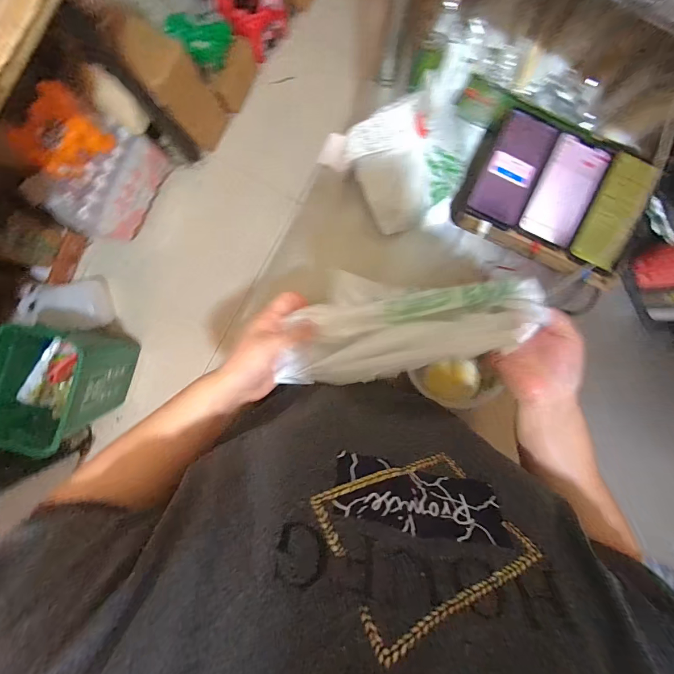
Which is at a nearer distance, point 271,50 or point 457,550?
point 457,550

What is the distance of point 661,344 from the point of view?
0.66 metres

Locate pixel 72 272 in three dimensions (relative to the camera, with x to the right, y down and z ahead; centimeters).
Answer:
(-99.2, -24.9, 132.5)

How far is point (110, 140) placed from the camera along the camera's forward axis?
40.72 inches

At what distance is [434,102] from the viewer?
443mm

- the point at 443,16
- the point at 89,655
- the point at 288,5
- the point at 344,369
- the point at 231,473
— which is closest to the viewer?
the point at 89,655

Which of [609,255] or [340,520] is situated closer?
[340,520]

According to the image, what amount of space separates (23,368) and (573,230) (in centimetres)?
143.2

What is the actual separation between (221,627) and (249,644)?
0.02 m

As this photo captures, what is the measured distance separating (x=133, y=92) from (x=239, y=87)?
16.23 inches

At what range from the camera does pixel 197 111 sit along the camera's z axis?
4.085 feet

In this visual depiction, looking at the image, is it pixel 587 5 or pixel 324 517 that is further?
pixel 587 5

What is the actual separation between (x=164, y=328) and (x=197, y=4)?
1239 mm

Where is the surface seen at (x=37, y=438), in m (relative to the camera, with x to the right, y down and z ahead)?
(-0.944, 0.315, 1.146)

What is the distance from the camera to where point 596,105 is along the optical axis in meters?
0.51

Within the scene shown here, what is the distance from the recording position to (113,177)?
43.67 inches

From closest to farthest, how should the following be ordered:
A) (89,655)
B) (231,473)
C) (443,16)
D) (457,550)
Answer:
(89,655) < (457,550) < (231,473) < (443,16)

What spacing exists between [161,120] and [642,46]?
1282 mm

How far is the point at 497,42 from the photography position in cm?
47.0

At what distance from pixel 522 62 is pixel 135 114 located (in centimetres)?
110.1

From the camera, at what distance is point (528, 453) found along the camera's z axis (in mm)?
386

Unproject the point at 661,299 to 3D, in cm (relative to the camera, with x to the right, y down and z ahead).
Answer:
(52.5, -6.3, 56.4)

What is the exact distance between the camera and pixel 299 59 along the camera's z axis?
129.1 centimetres
